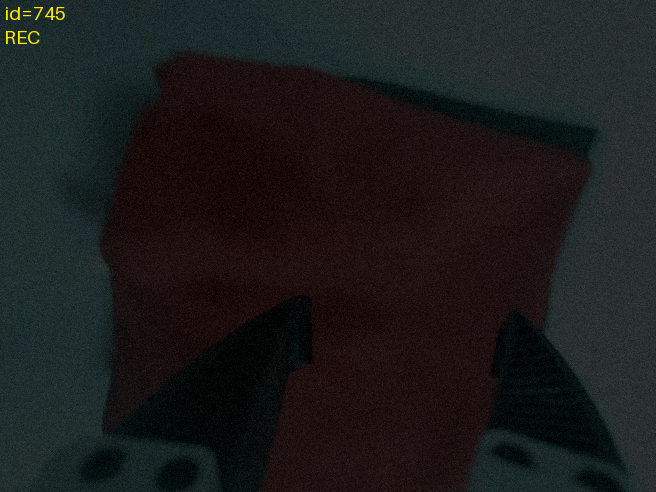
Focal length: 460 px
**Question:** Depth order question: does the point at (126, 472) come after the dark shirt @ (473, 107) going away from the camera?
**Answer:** Nope

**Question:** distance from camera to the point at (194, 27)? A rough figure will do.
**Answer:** 156 mm

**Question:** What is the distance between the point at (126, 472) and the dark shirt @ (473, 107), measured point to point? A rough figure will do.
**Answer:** 160 mm

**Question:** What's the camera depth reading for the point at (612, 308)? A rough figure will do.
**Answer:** 212 mm

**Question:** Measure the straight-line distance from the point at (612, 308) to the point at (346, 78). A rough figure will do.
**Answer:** 157 mm

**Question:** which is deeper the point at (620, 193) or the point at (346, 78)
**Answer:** The point at (620, 193)

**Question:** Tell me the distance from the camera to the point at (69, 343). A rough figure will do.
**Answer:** 184 mm

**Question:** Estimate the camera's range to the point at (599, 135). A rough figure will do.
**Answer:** 186 mm

